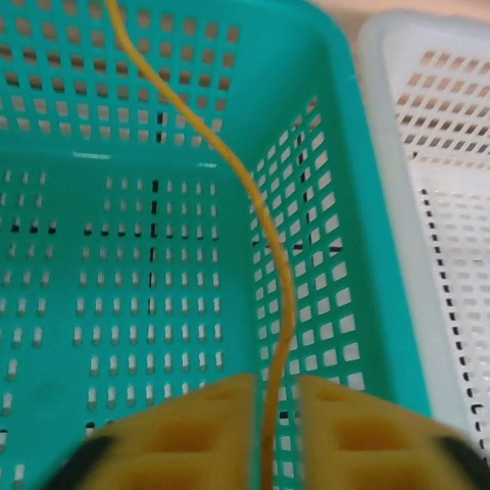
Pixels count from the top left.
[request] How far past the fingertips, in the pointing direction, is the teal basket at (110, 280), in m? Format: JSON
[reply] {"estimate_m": 0.119}
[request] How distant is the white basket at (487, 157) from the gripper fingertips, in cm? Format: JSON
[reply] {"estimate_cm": 28.9}
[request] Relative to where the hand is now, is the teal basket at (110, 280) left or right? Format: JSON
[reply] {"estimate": "left"}
